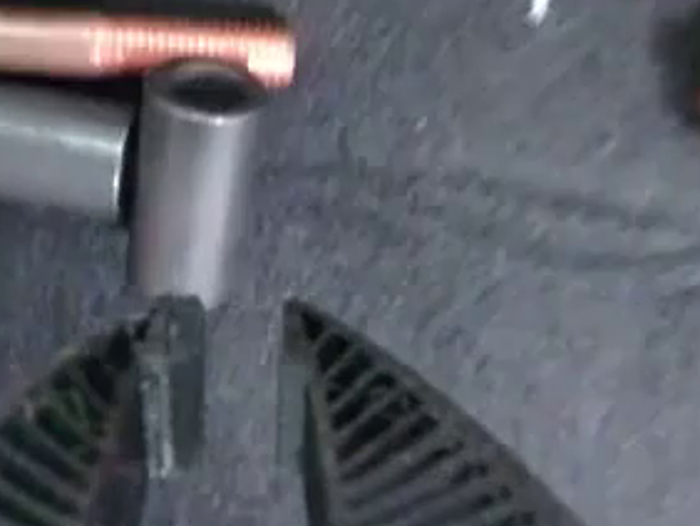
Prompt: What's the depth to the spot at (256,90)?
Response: 175 millimeters

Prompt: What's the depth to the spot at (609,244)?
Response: 188 millimeters

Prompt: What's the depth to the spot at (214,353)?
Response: 200 millimeters

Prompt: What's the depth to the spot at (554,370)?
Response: 194 millimeters

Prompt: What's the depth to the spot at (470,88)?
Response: 182 millimeters

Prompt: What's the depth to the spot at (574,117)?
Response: 183 millimeters

